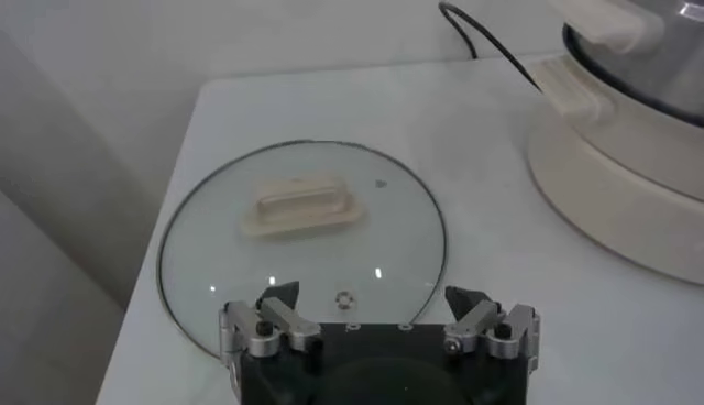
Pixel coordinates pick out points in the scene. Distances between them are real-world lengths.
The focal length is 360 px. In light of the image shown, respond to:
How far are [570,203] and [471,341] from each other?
27.0cm

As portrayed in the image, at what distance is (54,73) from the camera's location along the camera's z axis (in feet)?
1.758

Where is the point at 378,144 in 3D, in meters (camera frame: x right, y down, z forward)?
(0.031, -0.075, 0.457)

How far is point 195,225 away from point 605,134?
1.248 feet

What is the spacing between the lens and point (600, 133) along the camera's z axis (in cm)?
29.9

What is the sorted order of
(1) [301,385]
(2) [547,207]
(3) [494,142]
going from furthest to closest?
1. (3) [494,142]
2. (2) [547,207]
3. (1) [301,385]

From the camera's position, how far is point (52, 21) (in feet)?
1.603

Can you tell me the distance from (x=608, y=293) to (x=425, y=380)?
0.273 m

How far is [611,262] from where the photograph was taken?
0.334 meters

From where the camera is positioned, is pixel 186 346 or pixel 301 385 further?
pixel 186 346

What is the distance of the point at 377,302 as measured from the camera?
30.9 centimetres

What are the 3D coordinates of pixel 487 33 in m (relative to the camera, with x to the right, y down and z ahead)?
(0.173, -0.220, 0.463)

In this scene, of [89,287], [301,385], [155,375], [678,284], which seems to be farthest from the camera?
[89,287]

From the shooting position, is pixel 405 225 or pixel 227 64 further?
pixel 227 64

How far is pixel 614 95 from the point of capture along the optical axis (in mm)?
273

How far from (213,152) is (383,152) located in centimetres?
21.0

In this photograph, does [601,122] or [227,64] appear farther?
[227,64]

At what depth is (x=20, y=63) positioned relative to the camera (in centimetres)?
52.0

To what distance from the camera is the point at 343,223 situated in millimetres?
361

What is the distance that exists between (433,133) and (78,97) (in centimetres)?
55.3

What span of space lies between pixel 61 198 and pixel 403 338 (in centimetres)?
80.6

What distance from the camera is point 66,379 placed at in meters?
0.595

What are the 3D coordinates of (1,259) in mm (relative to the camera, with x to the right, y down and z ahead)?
(-500, 78, 509)
